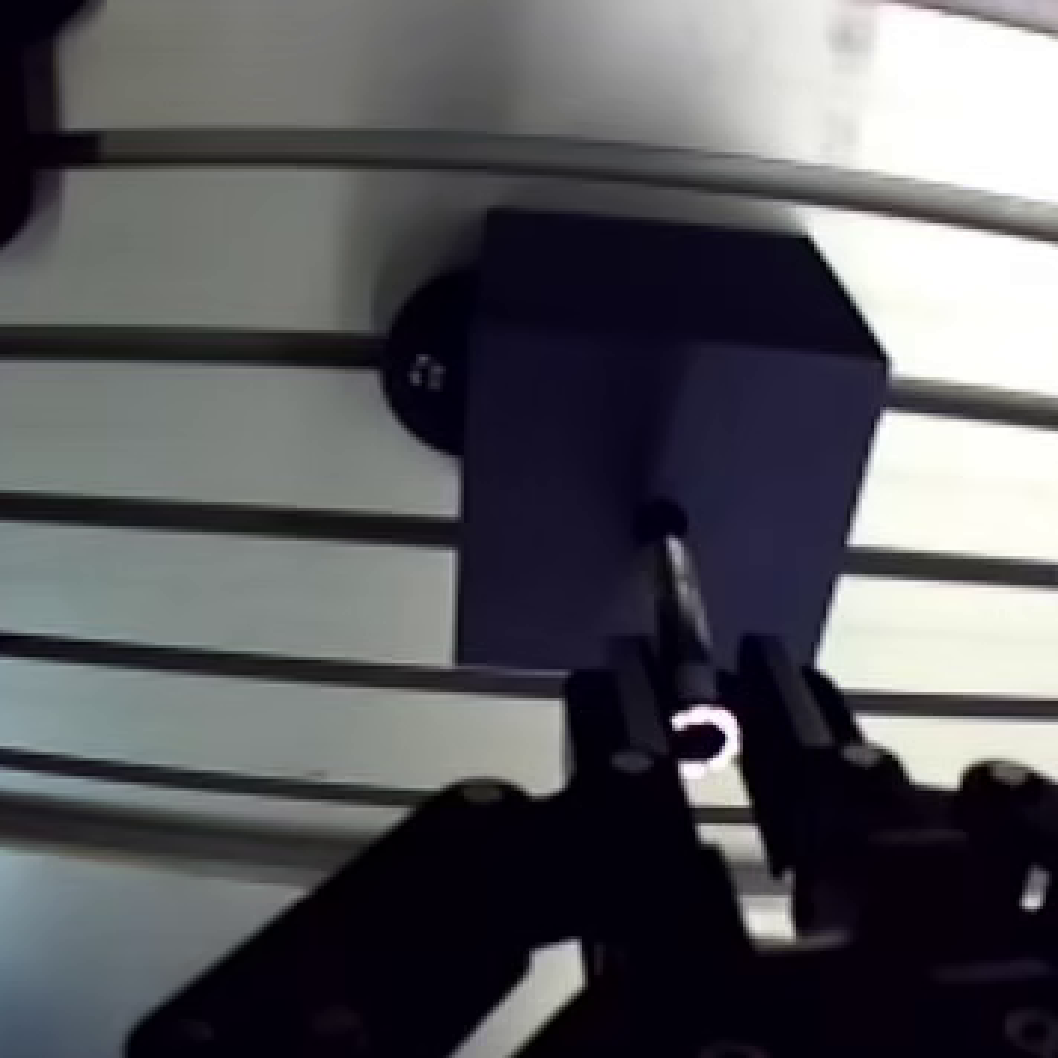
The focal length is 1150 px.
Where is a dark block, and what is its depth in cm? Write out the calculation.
Position in the image: (676, 378)
Edge pixels: (464, 435), (864, 465)
Size in the image = √((864 − 464)² + (465 − 435)²) = 401 px
Actual size ≈ 7.3 cm
Depth = focal length × actual size / size in the image = 1150 × 7.3 / 401 = 20.9 cm
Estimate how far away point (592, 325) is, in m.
0.193
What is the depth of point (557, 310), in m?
0.198
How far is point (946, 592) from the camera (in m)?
0.302
